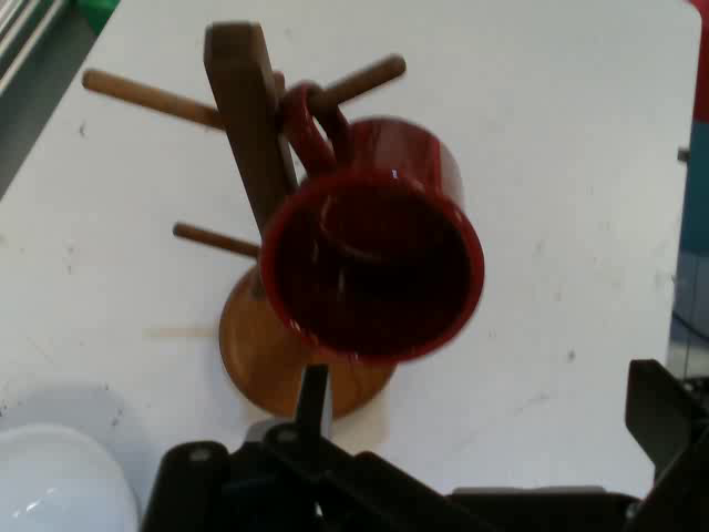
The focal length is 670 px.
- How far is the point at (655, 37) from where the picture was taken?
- 655 millimetres
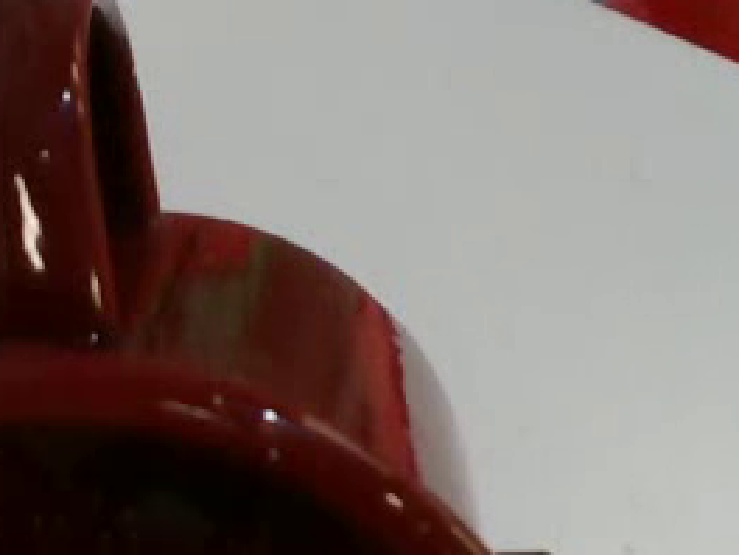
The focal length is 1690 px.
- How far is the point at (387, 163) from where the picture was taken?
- 598 millimetres
